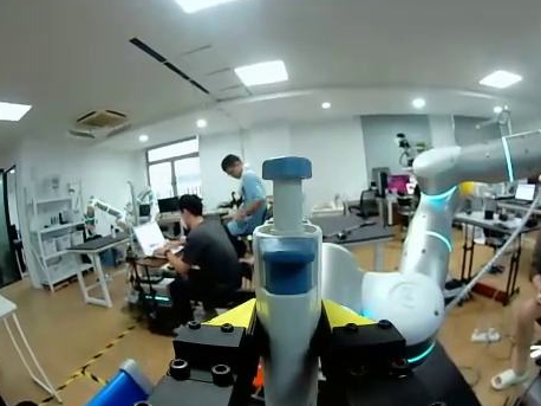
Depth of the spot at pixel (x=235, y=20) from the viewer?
Approx. 1731 millimeters
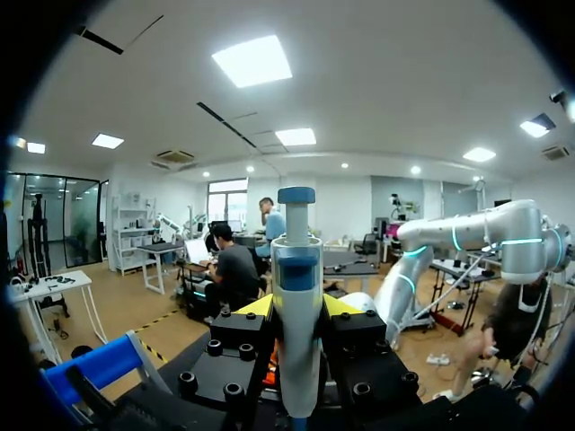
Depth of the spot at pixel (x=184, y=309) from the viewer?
Approx. 2105 millimeters
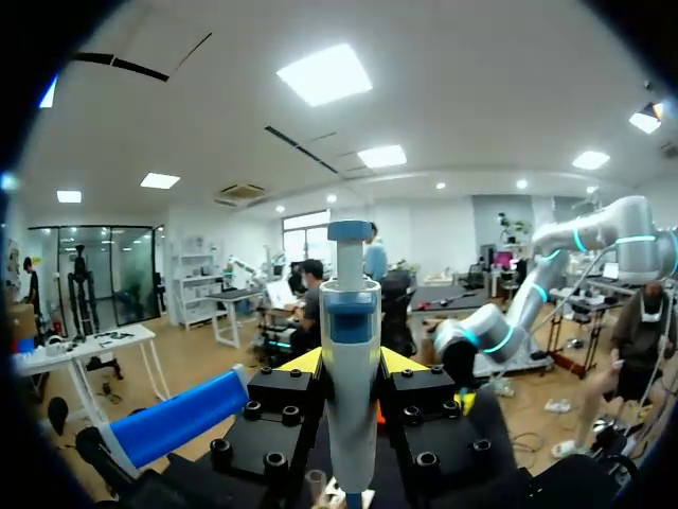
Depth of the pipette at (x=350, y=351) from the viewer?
Approx. 90 millimeters
